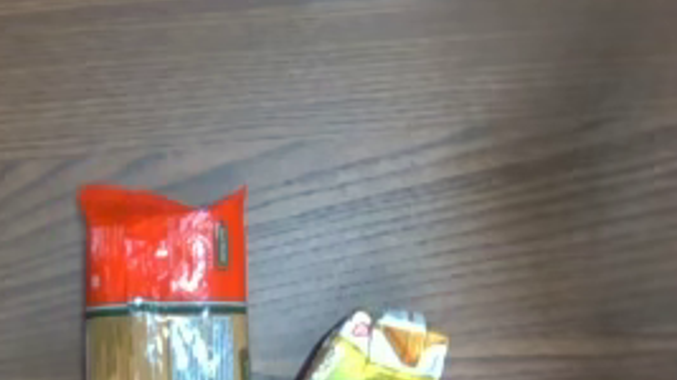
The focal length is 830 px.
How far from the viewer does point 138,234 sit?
0.415 m

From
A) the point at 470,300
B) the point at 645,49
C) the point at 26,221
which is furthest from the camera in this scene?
the point at 645,49

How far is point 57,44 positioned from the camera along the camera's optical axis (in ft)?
1.514

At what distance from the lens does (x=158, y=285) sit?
1.333 ft

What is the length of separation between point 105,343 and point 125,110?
0.136 meters

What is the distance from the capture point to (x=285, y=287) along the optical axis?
45.4 centimetres

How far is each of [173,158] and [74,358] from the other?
0.407 feet

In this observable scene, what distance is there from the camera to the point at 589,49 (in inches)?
20.41

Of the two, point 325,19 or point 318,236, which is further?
point 325,19

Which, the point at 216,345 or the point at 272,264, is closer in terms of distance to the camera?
the point at 216,345

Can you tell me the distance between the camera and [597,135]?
1.664ft

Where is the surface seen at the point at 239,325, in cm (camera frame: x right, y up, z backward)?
(-5.2, -7.0, -42.1)

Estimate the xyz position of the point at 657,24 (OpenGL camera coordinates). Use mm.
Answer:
(182, 97, -530)

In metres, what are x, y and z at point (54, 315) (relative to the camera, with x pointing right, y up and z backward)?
(-0.154, -0.068, -0.427)

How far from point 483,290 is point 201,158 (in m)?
0.171

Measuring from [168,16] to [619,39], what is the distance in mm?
264

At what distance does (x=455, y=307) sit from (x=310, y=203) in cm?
9.6

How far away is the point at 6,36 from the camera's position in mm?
457

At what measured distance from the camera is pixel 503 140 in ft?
1.628

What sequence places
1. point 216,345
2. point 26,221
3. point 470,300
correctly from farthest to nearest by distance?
point 470,300 → point 26,221 → point 216,345

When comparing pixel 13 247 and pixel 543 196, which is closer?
pixel 13 247

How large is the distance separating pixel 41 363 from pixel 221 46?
20.7 centimetres

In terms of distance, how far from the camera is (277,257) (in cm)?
45.7
